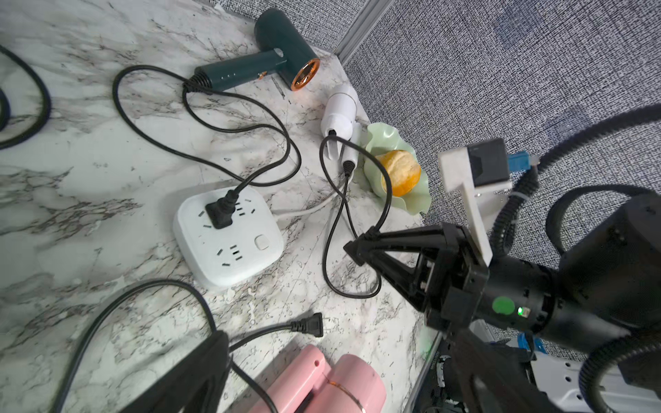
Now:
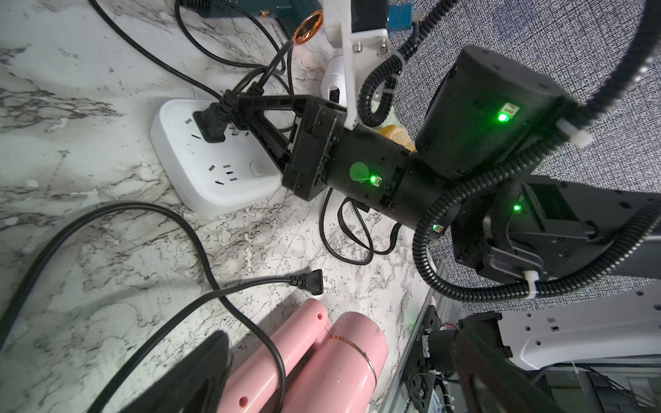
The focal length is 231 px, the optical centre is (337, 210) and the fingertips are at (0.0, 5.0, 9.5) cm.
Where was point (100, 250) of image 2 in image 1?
[126, 326]
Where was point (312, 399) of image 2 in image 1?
out of view
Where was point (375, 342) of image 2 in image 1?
[369, 388]
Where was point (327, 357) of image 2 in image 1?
[324, 405]
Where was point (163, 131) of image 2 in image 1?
[180, 228]
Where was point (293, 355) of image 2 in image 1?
[289, 404]
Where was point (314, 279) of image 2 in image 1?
[314, 323]
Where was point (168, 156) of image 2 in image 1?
[184, 246]
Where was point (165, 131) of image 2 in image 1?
[182, 228]
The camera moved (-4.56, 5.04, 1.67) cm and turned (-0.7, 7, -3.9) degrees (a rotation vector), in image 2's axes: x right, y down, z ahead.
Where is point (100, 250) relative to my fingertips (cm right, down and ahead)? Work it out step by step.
Same point in image 1: (126, 326)
Lens distortion: small, but non-square pixels can throw off triangulation
Depth by eye ~ 15.1 cm
Right of the camera ~ -15.6 cm
Down from the camera ~ 2.4 cm
Offset = (right, down, depth) - fingertips = (-15.6, 2.4, 15.1) - (0.0, 5.0, 9.5) = (-15.6, -2.6, 5.6) cm
Is that point where the fingertips would close? no
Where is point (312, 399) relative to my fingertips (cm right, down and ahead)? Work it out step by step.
Same point in image 1: out of view, so can't triangulate
Depth by eye ~ 17.8 cm
Right of the camera ~ -1.9 cm
Down from the camera ~ 13.7 cm
Offset = (right, down, depth) - fingertips = (-1.9, 13.7, 17.8) - (0.0, 5.0, 9.5) = (-1.9, 8.7, 8.3) cm
Is that point where the fingertips would close? no
